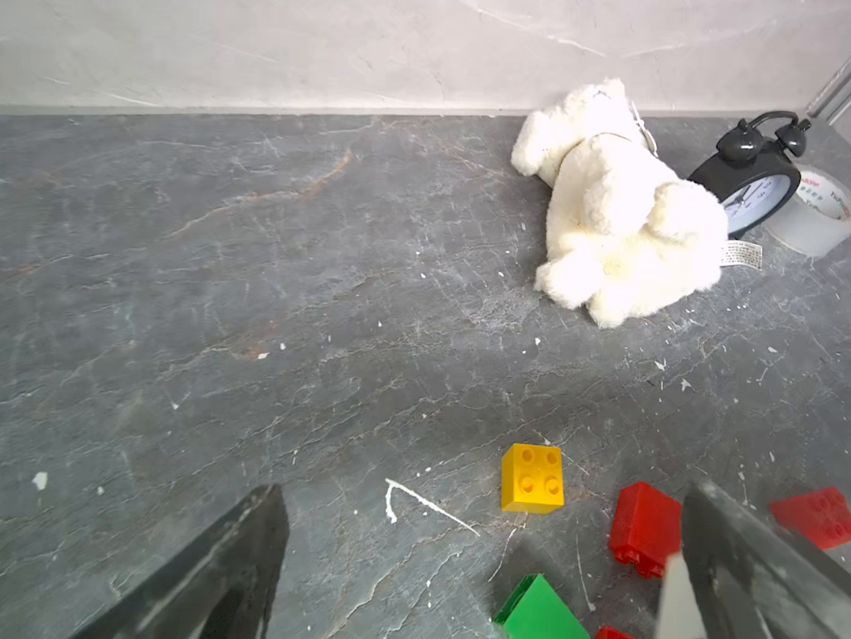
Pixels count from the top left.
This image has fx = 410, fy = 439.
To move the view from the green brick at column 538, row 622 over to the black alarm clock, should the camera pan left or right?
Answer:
right
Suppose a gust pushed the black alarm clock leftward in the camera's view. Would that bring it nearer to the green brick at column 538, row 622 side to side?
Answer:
yes
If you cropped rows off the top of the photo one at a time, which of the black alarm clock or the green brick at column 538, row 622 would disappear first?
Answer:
the black alarm clock
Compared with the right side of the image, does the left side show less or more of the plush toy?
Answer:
less
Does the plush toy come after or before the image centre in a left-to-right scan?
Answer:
after
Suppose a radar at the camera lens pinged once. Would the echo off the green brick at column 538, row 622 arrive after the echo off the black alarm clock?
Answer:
no
